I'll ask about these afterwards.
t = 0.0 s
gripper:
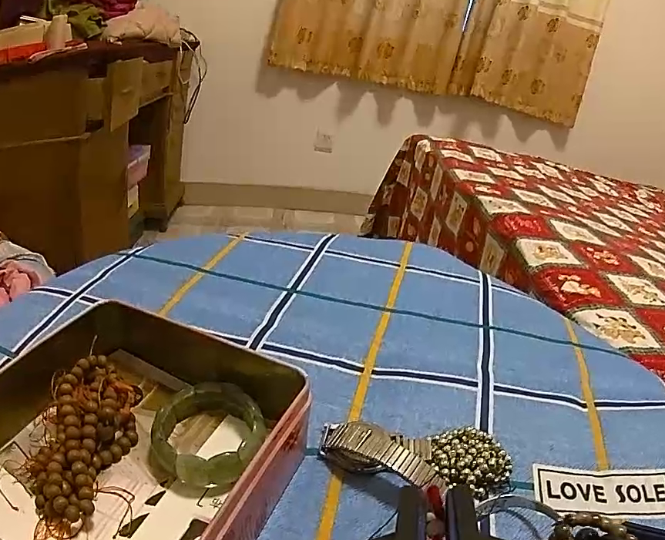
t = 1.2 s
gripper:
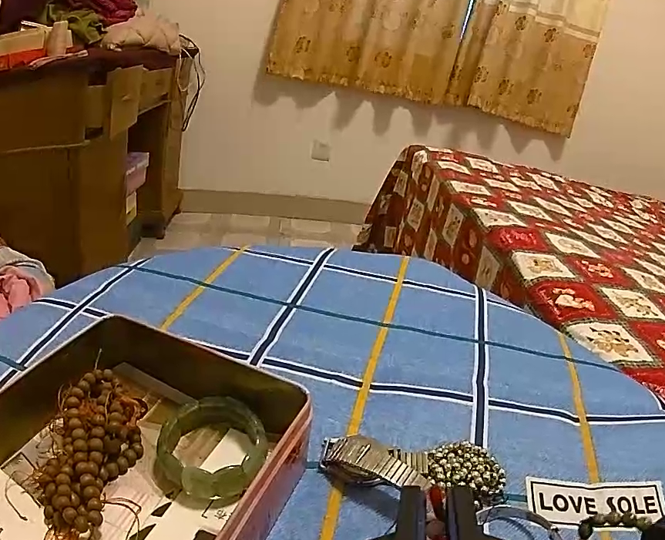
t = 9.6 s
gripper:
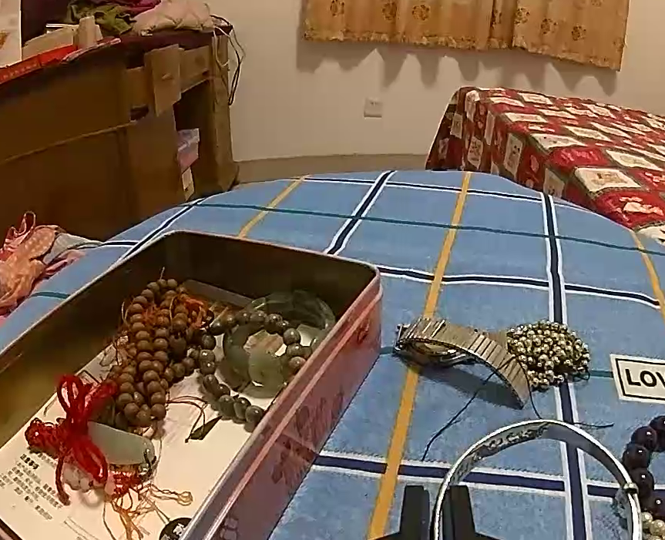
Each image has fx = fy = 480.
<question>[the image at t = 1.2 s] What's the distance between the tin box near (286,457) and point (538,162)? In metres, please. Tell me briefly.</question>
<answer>Around 2.42 m, point to point.</answer>
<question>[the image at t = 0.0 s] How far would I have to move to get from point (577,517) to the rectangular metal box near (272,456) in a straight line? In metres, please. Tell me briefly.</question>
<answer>It comes to 0.15 m.</answer>
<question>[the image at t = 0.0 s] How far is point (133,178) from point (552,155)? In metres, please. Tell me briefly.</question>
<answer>Straight line: 1.95 m.</answer>
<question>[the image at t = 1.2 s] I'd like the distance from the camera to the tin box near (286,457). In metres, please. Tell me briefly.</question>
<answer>About 0.20 m.</answer>
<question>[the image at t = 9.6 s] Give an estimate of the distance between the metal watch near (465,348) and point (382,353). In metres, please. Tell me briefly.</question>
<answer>Approximately 0.05 m.</answer>
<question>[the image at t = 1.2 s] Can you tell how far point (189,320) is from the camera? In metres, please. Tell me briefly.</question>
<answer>Maybe 0.35 m.</answer>
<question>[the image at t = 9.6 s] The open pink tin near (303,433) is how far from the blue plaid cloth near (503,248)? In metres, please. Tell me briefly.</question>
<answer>That's roughly 0.23 m.</answer>
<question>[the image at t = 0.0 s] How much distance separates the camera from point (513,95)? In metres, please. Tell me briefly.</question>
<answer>Somewhere near 2.04 m.</answer>
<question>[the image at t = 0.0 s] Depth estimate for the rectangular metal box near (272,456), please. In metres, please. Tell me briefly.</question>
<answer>Somewhere near 0.19 m.</answer>
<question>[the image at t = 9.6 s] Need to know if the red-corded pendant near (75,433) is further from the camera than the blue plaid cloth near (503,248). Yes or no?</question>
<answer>No.</answer>
